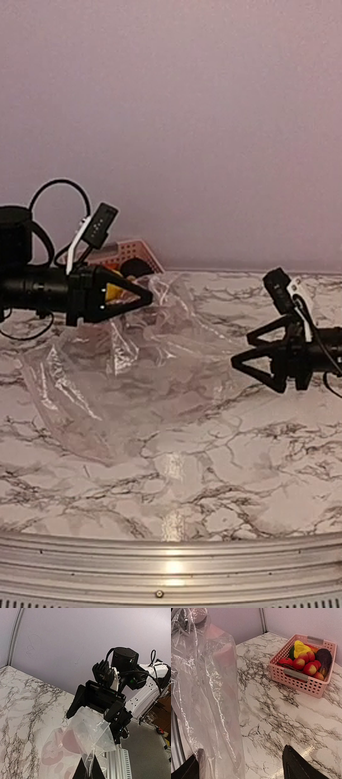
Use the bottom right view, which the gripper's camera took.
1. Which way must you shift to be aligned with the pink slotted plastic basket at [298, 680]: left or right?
Relative to the gripper, the pink slotted plastic basket at [298, 680] is on the right.
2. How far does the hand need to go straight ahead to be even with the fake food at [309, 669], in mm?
The approach depth from the fingertips to the fake food at [309, 669] is about 243 millimeters.
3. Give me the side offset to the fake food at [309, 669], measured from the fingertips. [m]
To be in line with the fake food at [309, 669], the fingertips should slide 0.193 meters to the right.
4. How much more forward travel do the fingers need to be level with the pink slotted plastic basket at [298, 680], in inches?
The gripper's remaining advance to be level with the pink slotted plastic basket at [298, 680] is 10.9 inches.
